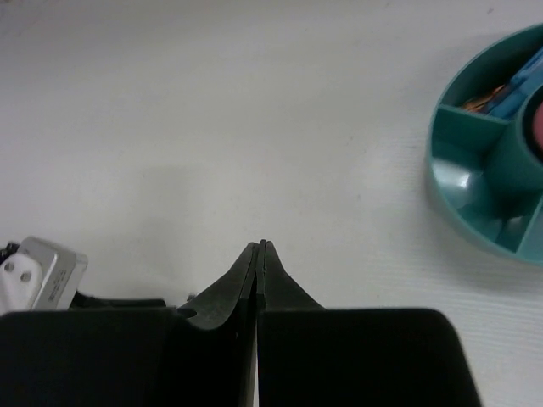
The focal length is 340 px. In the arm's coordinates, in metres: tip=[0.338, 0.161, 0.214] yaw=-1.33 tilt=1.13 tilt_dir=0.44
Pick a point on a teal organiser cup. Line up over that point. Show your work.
Teal organiser cup: at (485, 158)
Going straight down, the gripper lands at: (346, 264)
Offset right in the picture ≈ 0.116 m
Offset up in the picture ≈ 0.071 m
Picture right, in the arm's axes = (cos(yaw), sin(yaw)) = (cos(-1.33), sin(-1.33)) = (0.238, -0.971)
Picture up, in the arm's axes = (-sin(yaw), cos(yaw)) = (0.971, 0.238)
Move = offset right × picture right + offset up × picture up = 0.116 × (0.238, -0.971) + 0.071 × (0.971, 0.238) = (0.097, -0.096) m
New position = tip + move = (0.338, 0.161) + (0.097, -0.096) = (0.435, 0.065) m
Distance to move = √(0.097² + (-0.096)²) = 0.136 m
Already lined up (within 0.02 m)? 0.136 ≥ 0.02, so no
